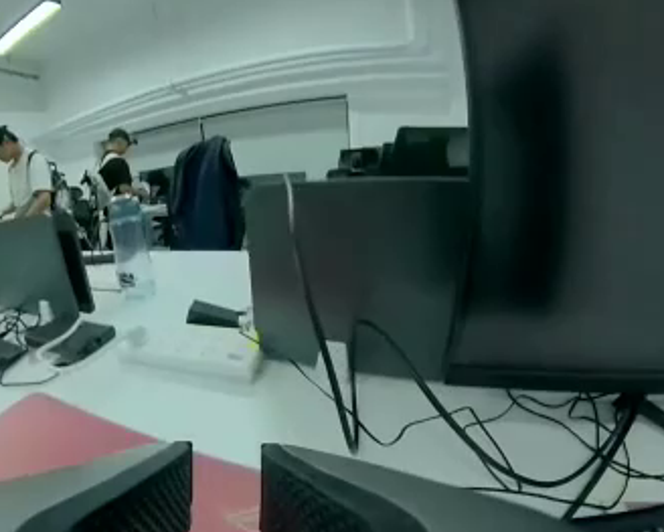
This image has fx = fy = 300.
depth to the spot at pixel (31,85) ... 283.7 cm
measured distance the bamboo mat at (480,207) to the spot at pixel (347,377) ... Not found
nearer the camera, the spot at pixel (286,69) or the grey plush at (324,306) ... No grey plush in this image
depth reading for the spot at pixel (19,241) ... 41.8 cm
